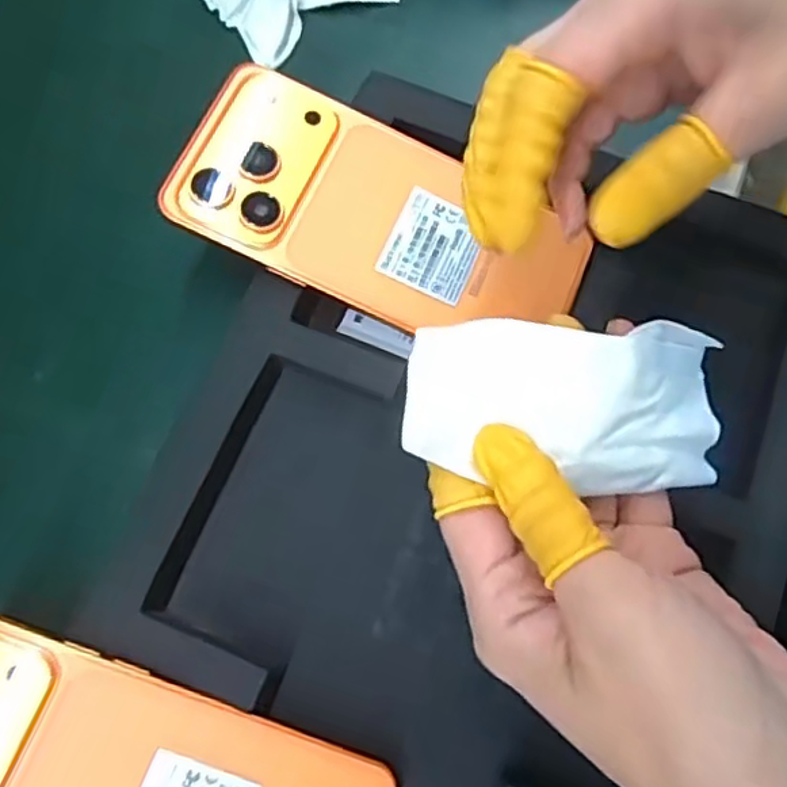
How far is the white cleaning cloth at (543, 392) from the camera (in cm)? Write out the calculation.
Edge pixels: (402, 417), (718, 421)
True size ~ 9.3 cm
Size in the image = sqrt((718 - 402)**2 + (421 - 417)**2) = 316 px
Focal length ~ 780 px
Depth = focal length * true size / size in the image = 780 * 9.3 / 316 = 23.0 cm
